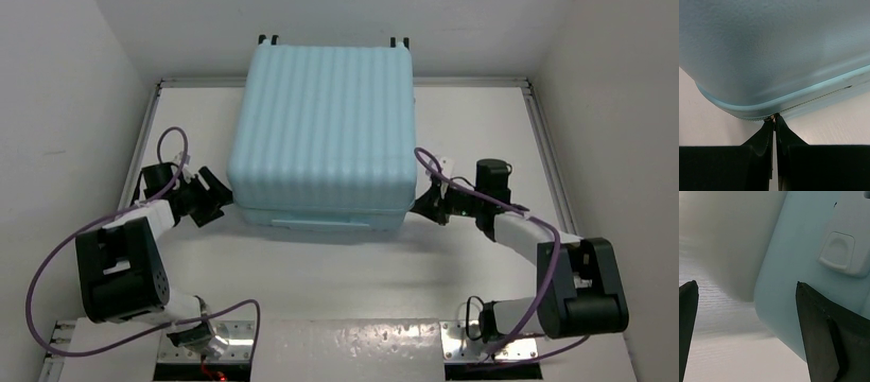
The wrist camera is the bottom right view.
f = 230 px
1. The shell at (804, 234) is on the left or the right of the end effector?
right
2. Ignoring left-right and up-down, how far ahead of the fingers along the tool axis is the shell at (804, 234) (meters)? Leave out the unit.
0.03
